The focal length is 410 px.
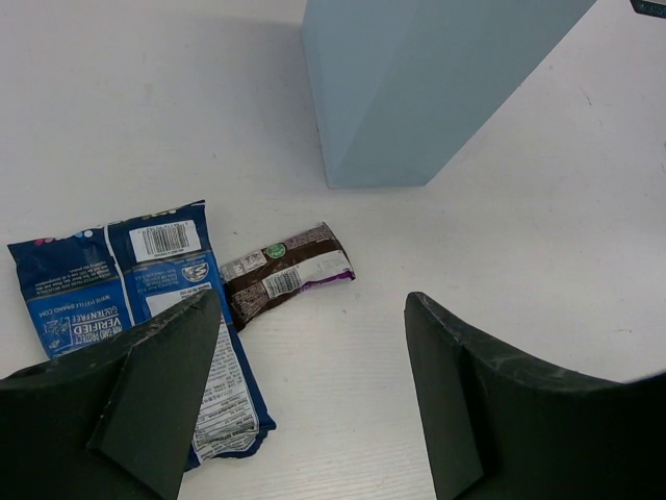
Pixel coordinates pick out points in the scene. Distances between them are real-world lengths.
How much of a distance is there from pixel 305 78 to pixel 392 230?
0.20 m

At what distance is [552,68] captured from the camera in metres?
0.56

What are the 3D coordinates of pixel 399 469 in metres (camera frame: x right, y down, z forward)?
(0.062, 0.180, 0.339)

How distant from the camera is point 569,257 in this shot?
0.46 m

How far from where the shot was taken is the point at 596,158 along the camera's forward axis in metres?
0.52

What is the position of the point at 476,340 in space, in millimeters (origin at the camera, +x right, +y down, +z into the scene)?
(35, 20, 95)

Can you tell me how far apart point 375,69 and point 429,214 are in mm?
188

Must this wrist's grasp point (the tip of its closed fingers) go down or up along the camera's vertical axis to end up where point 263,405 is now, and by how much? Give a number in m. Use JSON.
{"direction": "down", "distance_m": 0.098}

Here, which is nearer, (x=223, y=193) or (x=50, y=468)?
(x=50, y=468)

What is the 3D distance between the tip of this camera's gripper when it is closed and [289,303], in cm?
21.7

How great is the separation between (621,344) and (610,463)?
0.49 m

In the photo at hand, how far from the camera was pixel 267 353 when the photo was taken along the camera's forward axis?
34.5 centimetres

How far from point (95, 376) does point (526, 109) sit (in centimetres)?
57.5

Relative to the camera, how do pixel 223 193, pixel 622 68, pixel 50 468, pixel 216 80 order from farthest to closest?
pixel 622 68
pixel 216 80
pixel 223 193
pixel 50 468

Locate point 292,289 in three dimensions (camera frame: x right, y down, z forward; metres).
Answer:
(-0.027, 0.030, 0.349)

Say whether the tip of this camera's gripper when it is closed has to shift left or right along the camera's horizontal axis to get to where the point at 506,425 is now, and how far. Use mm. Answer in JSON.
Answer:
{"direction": "right", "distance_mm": 34}

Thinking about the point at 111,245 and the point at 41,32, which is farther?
the point at 41,32

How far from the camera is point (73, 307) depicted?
0.29 meters

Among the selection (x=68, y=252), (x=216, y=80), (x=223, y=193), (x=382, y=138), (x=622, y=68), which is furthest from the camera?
(x=622, y=68)

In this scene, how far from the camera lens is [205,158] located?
0.39 meters

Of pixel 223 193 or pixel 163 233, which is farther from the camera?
pixel 223 193

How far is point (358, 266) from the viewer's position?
39.1cm

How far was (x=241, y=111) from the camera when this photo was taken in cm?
41.6

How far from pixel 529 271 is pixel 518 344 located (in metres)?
0.08

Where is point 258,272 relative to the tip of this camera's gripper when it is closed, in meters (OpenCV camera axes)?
(-0.050, -0.001, 0.194)

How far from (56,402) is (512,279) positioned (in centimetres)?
43.7

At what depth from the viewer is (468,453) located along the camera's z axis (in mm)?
82
